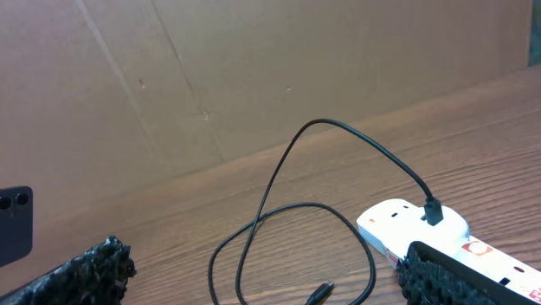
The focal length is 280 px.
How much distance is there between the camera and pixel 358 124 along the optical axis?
0.594 metres

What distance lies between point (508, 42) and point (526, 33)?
0.032 meters

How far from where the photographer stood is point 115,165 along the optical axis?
673 mm

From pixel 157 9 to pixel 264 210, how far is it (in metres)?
0.431

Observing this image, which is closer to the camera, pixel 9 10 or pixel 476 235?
pixel 476 235

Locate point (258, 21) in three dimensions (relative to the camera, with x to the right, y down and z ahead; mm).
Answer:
(-23, -253, 537)

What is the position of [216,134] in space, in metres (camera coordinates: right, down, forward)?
(-0.121, -0.040, 0.636)

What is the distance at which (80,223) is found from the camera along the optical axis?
633 millimetres

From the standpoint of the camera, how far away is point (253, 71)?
1.892ft

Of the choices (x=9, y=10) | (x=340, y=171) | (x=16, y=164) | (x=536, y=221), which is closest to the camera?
(x=536, y=221)

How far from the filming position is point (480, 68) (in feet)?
1.851

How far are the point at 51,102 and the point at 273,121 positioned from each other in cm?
49.3

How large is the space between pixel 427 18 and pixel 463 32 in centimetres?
7.9

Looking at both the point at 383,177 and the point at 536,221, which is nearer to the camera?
the point at 536,221

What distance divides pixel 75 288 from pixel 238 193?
44.6 centimetres

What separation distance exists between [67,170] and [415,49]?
32.91 inches

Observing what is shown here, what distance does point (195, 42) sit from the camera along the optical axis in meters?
0.557

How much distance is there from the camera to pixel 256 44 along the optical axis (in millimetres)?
555

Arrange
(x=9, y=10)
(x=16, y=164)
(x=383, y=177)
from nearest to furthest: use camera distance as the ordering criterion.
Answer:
(x=383, y=177)
(x=9, y=10)
(x=16, y=164)

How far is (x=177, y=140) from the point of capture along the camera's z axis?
644mm

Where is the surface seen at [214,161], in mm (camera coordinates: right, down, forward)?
(-133, 21, 663)

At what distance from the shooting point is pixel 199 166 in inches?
26.37

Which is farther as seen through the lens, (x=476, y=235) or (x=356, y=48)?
(x=356, y=48)
